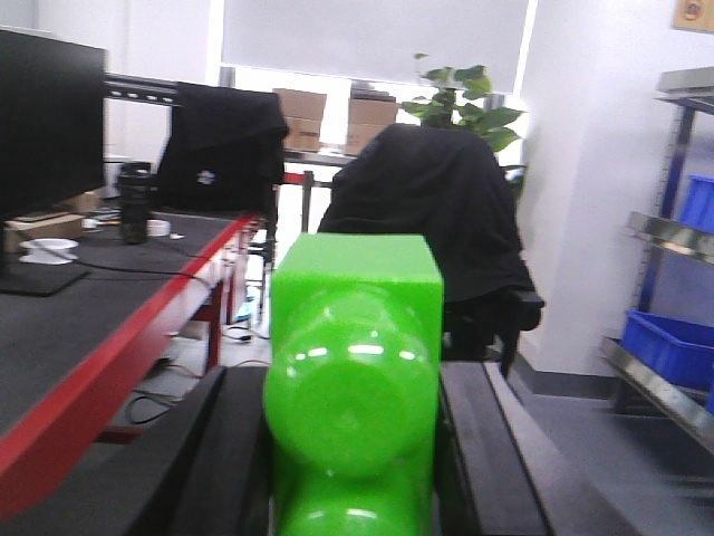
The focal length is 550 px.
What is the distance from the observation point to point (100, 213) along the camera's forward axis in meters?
1.633

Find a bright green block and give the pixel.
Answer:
(354, 279)

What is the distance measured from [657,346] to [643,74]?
3.314ft

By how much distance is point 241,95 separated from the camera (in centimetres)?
175.7

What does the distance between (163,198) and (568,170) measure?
5.171ft

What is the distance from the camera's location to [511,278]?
1.633m

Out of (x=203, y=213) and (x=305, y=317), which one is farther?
(x=203, y=213)

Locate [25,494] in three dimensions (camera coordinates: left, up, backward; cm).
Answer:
(32.8, -25.9, -57.2)

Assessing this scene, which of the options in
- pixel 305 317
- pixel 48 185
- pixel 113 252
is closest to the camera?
pixel 305 317

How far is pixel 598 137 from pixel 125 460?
92.74 inches

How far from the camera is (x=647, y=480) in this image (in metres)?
1.892

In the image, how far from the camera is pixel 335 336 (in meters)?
0.085

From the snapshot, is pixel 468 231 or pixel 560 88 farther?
pixel 560 88

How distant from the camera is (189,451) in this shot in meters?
0.085

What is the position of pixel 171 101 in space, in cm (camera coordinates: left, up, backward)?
(55.3, 45.5, -177.7)

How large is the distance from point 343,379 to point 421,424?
0.049 ft

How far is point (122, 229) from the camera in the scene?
1400mm

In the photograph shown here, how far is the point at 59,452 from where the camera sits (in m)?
0.647
